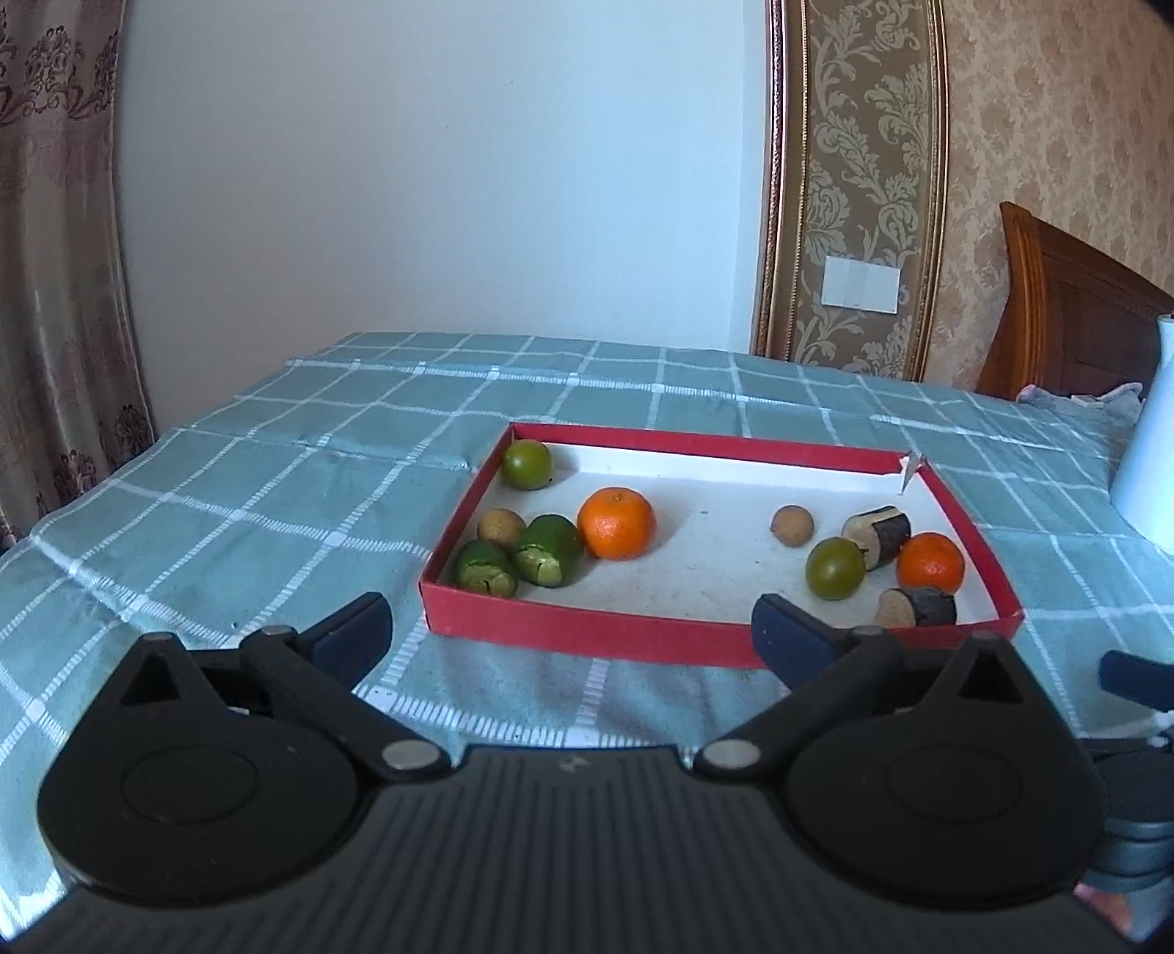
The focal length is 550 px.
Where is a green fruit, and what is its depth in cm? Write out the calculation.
Position in the image: (527, 464)
Endpoints: (501, 465), (553, 465)
Apparent size = 553 − 501 = 52 px
Actual size ≈ 3.5 cm
Depth = focal length × actual size / apparent size = 550 × 3.5 / 52 = 37.0 cm
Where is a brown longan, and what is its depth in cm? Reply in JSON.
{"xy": [501, 527], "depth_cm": 29.3}
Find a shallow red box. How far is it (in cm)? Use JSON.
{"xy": [588, 632], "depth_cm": 23.3}
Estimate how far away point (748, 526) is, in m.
0.338
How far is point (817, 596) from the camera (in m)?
0.278
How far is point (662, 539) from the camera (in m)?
0.325
